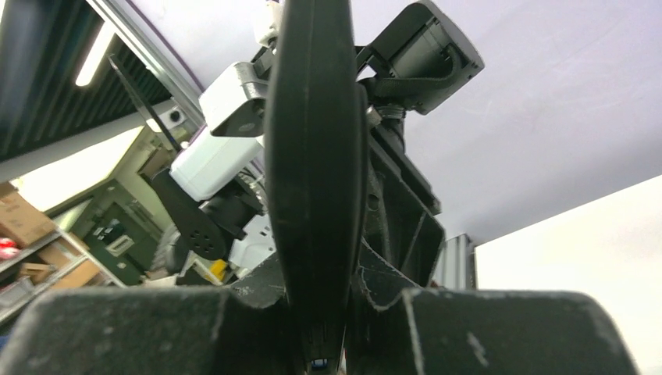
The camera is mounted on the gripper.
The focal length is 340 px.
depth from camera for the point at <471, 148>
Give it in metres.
0.602 m
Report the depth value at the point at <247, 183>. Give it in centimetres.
45.0 cm
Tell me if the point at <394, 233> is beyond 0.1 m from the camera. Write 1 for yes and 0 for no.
1
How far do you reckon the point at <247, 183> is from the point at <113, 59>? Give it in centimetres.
38.2 cm
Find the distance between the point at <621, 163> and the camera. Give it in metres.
0.534 m
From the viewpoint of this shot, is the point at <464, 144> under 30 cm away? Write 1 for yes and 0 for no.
0
